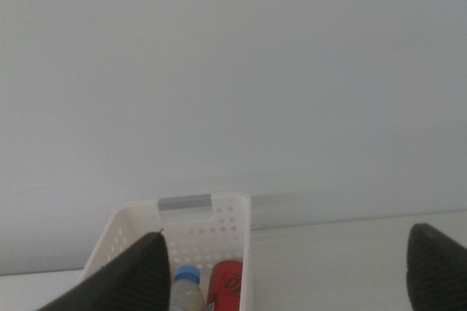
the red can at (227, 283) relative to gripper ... 6.6 cm to the left, 25.7 cm down, 30.6 cm forward
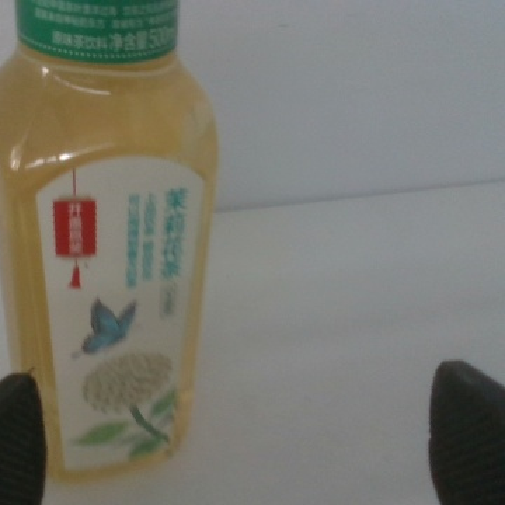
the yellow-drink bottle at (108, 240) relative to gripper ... 3.4 cm to the left, 1.0 cm up, 7.0 cm forward
